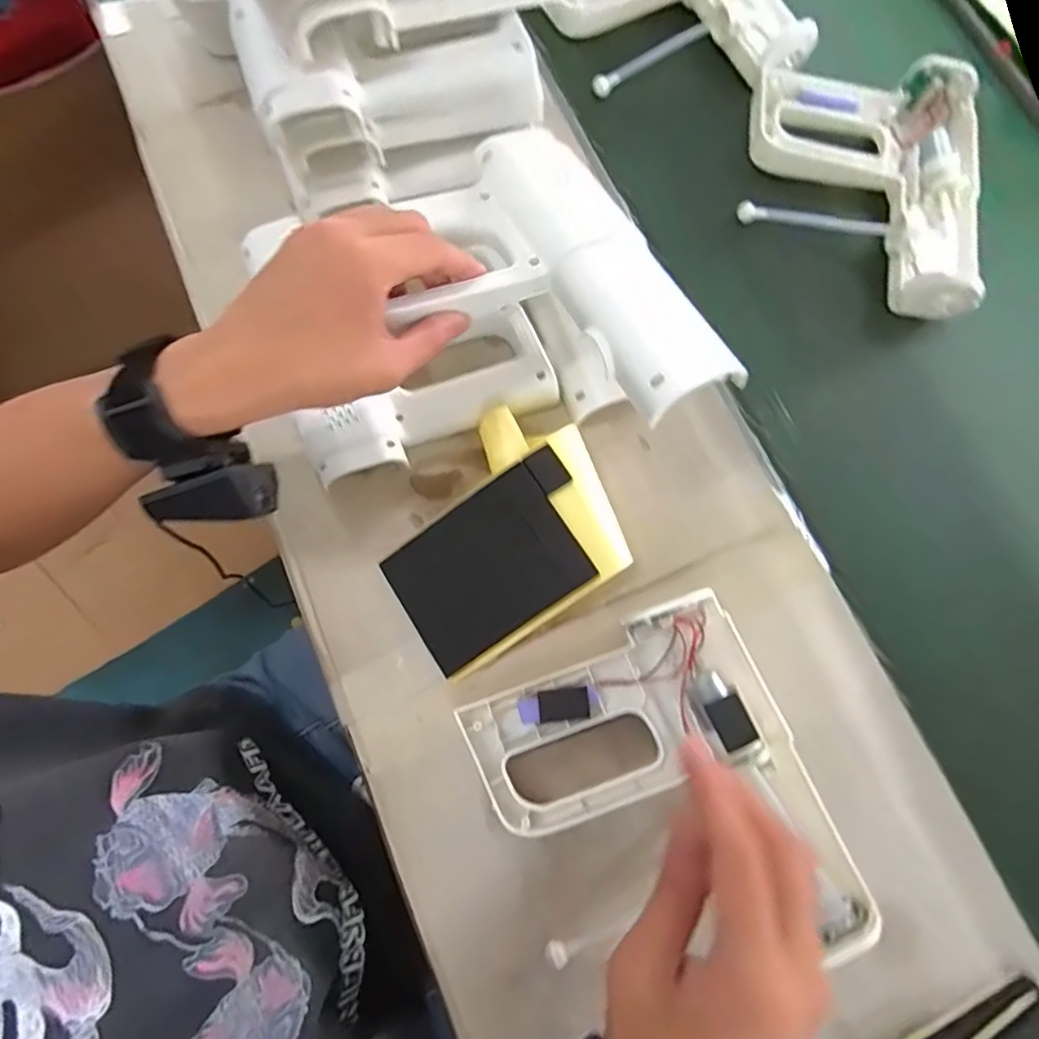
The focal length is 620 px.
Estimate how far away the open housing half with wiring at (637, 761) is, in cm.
37.0
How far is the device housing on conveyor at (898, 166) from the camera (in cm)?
50.4
